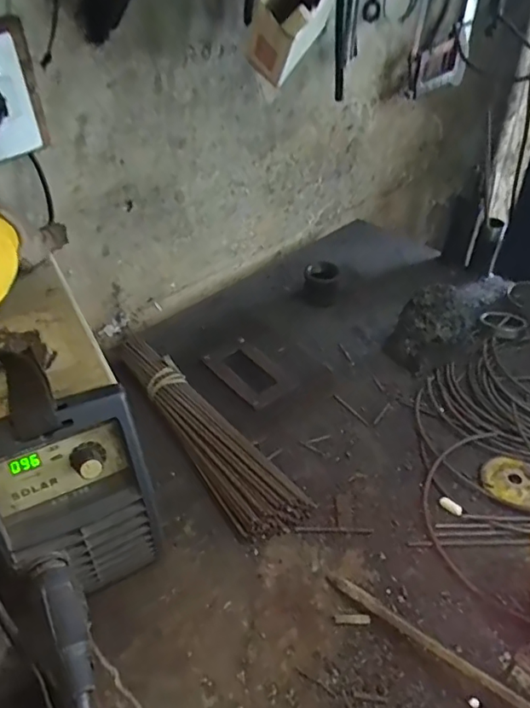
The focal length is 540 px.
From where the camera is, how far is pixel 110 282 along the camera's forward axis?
0.833 meters

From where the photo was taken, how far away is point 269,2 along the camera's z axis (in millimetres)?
413

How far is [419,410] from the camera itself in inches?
28.86

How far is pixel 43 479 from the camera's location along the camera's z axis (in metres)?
0.446

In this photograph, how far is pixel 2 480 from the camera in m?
0.431

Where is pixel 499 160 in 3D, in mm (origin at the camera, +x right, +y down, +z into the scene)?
(699, -575, 1611)

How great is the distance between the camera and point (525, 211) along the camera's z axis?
5.026ft

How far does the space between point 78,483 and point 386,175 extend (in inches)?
40.04

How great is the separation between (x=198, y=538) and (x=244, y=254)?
0.582m

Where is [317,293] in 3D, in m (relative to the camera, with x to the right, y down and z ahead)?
(0.088, -0.100, 0.904)

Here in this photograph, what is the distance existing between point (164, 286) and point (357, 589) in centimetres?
57.6

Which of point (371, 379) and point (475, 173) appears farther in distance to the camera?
point (475, 173)

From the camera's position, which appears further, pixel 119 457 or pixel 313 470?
pixel 313 470

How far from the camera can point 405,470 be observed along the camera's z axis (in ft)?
2.167

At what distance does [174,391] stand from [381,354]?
327mm

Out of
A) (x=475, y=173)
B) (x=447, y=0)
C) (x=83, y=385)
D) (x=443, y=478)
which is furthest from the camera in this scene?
(x=447, y=0)

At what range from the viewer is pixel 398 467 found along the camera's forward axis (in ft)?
2.180

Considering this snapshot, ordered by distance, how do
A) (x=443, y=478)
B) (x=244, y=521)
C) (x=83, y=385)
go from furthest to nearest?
(x=443, y=478)
(x=244, y=521)
(x=83, y=385)

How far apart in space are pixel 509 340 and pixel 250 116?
0.542m

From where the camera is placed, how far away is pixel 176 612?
20.88 inches

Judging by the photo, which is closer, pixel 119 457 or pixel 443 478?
pixel 119 457

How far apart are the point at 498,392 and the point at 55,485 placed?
55.8cm

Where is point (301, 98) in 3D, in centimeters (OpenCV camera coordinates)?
(6.3, -44.4, 94.2)
